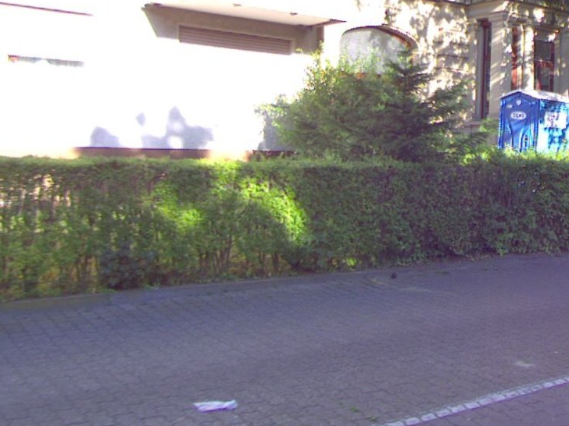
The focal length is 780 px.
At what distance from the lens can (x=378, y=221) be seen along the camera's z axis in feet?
26.7

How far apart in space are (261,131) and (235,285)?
8778mm

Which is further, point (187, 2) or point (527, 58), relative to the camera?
point (527, 58)

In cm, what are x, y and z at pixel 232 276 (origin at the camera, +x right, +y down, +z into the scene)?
(-46, 57, 755)

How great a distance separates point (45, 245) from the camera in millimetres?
6522

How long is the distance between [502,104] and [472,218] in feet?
26.1

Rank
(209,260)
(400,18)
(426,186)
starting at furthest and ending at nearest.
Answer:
(400,18), (426,186), (209,260)

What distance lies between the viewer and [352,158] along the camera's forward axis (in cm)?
843

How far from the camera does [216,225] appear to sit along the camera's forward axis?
24.1 ft

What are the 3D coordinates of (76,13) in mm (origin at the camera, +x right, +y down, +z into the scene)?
(-3515, -3331, 13970)

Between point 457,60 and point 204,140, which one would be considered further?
point 457,60

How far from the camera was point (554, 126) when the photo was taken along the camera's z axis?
15.6 meters

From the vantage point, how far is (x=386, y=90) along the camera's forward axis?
8.79m

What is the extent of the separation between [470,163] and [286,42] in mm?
7733

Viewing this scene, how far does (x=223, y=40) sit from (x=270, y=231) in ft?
28.4

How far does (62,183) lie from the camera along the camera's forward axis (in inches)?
258

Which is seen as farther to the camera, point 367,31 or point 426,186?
point 367,31

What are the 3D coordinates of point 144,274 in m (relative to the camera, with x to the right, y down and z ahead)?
(-1.20, 0.52, 7.24)

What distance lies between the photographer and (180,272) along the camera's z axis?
7.34 meters

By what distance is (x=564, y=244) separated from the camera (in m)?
9.90

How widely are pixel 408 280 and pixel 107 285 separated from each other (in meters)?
2.85

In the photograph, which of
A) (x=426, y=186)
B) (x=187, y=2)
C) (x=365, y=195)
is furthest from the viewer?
(x=187, y=2)

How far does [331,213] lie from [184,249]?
1.57m
